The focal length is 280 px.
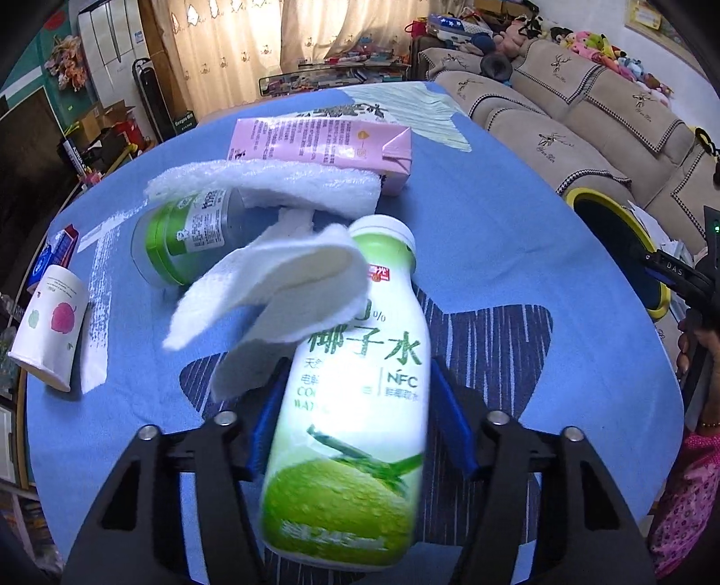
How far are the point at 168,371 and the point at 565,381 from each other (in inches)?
9.30

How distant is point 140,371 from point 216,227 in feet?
0.341

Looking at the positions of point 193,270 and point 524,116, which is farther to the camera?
point 524,116

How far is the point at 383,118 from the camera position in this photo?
21.8cm

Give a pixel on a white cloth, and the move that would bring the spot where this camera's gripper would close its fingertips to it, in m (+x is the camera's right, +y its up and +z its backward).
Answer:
(270, 185), offset (-0.045, 0.092, 0.000)

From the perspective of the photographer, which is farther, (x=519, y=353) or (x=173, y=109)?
(x=173, y=109)

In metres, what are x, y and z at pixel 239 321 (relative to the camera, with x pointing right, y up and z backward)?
(-0.068, -0.014, -0.149)

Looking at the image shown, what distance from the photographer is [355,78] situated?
1.767 metres

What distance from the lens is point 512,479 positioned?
0.048m

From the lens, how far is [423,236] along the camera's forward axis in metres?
0.181

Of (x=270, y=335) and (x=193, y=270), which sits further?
(x=193, y=270)

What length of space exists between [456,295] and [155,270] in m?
0.182

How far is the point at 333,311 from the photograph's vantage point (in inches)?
3.53

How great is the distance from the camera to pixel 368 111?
0.743ft

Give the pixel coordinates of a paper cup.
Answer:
[50,324]

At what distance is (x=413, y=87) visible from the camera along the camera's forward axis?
30.4cm

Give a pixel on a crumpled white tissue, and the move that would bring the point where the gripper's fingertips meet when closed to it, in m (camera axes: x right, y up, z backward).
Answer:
[279,284], offset (-0.025, 0.039, 0.041)

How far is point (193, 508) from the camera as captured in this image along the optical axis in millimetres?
92

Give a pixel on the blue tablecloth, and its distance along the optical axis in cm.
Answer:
[518,252], 17.5 cm

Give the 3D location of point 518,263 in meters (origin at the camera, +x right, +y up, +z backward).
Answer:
(0.113, 0.023, -0.170)

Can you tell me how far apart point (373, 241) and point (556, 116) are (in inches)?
74.36

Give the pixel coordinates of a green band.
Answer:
(157,244)

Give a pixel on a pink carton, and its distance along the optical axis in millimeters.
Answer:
(315, 144), 151 millimeters
